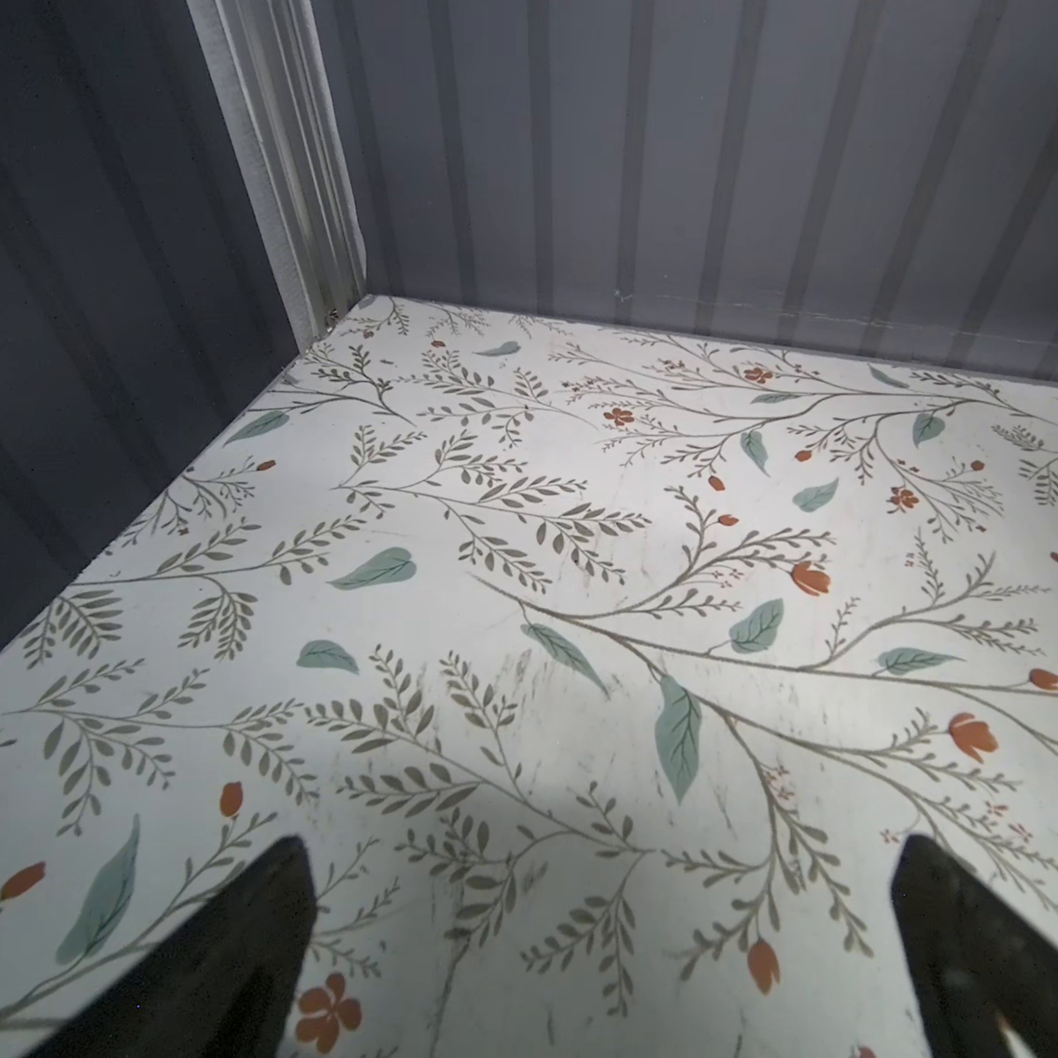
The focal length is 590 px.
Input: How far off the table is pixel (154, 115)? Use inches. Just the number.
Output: 4.0
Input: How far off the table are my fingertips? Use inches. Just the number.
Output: 3.0
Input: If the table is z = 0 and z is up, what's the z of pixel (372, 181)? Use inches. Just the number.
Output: 2.0
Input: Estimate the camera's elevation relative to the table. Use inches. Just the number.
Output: 7.1
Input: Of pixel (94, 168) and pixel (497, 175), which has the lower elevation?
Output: pixel (497, 175)
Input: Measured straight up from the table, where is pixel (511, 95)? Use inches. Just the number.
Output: 4.1
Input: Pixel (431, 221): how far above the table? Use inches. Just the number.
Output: 1.2
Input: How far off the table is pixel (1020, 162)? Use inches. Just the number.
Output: 3.8
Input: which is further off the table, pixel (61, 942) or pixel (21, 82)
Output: pixel (21, 82)
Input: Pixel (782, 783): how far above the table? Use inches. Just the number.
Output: 0.0
